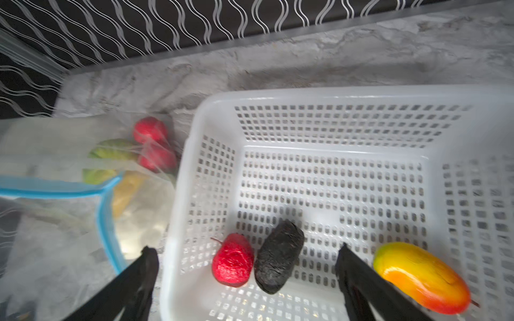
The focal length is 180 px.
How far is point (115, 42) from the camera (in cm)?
44.8
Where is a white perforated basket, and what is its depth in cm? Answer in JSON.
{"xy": [333, 95], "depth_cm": 19.5}
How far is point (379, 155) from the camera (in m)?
0.259
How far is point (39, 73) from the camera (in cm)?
51.2
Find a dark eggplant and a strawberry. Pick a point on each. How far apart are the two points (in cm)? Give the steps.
Dark eggplant: pixel (278, 255), depth ~ 22.5 cm
Strawberry: pixel (232, 261), depth ~ 22.8 cm
Gap across the image ~ 5.8 cm
Depth gap = 22.8 - 22.5 = 0.3 cm
Straight-line distance = sqrt(gap across the image**2 + depth gap**2) = sqrt(5.8**2 + 0.3**2) = 5.8 cm
